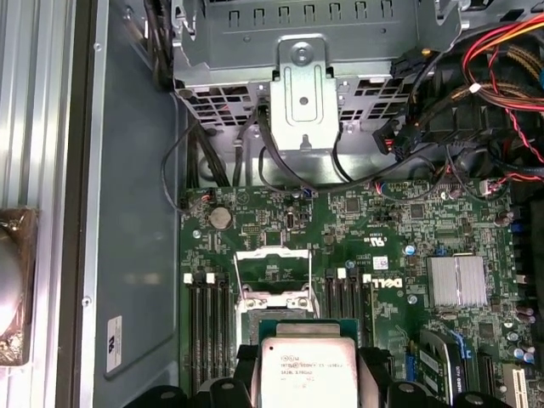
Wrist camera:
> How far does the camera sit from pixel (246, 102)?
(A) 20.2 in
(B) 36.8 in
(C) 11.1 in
C
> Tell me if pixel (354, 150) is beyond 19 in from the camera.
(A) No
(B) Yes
A
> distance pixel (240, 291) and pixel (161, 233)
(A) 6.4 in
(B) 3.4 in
B
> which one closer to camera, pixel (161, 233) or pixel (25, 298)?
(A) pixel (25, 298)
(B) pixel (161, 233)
B
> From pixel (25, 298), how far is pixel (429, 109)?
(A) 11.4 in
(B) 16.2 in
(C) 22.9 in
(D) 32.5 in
B
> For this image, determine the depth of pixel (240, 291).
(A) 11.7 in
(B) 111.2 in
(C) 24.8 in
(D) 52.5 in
A
